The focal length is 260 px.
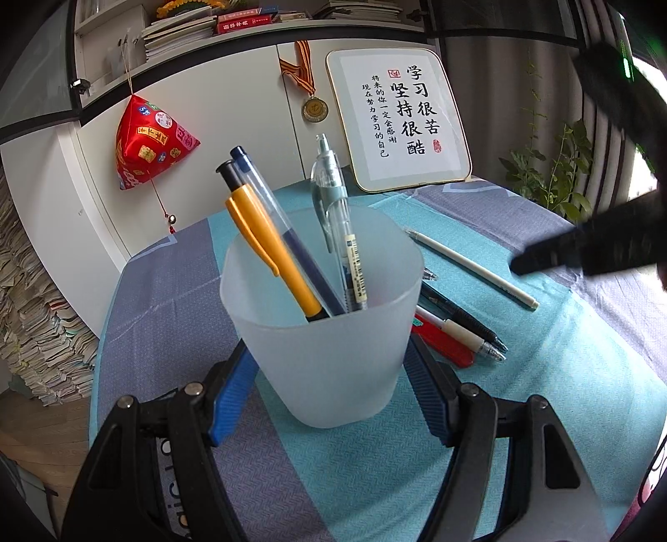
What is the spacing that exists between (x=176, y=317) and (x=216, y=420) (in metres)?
0.185

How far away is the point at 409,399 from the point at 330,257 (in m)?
0.093

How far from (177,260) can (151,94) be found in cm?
41.3

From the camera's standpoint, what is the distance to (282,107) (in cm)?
50.3

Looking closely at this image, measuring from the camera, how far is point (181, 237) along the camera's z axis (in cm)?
34.5

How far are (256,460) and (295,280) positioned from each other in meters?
0.106

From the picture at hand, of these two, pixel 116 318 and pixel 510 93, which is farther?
pixel 510 93

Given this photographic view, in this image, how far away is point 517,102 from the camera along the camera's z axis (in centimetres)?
47.3

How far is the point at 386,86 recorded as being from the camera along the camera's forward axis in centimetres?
29.9

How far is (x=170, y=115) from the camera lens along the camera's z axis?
15.30 inches

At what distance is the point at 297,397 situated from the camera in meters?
0.094

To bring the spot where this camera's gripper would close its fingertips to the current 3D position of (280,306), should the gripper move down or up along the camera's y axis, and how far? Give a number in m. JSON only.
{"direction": "up", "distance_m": 0.019}

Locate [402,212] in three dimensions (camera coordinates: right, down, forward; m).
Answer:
(0.080, -0.071, 0.288)

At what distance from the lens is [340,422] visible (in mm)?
119

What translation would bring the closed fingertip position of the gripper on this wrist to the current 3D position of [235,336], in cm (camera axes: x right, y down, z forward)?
(-7.7, 1.5, 5.4)

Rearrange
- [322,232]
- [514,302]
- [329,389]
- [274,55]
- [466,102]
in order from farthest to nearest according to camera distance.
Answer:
1. [466,102]
2. [274,55]
3. [514,302]
4. [322,232]
5. [329,389]

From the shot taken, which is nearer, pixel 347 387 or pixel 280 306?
pixel 347 387

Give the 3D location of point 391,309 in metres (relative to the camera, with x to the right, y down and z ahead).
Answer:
(0.016, 0.011, 0.072)

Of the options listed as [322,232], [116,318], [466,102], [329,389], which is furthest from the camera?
[466,102]

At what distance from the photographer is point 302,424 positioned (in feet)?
0.417

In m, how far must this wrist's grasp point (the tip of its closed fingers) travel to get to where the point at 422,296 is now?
0.091

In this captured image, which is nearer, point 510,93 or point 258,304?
point 258,304

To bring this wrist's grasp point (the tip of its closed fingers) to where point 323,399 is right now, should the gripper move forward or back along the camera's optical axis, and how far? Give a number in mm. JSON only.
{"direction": "back", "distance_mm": 36}

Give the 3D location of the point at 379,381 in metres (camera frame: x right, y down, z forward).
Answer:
(0.019, 0.046, 0.099)

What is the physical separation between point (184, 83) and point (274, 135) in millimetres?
262

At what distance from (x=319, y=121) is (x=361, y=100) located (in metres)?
0.297

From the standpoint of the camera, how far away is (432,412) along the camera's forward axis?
75mm
